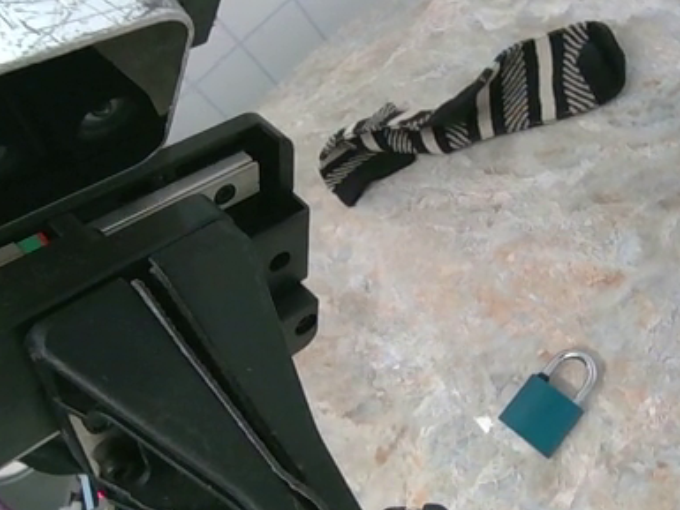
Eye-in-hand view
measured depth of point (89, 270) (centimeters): 13.6
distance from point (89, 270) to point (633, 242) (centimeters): 36.2
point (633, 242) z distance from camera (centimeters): 41.6
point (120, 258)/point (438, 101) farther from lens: point (438, 101)
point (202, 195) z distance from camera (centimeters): 15.8
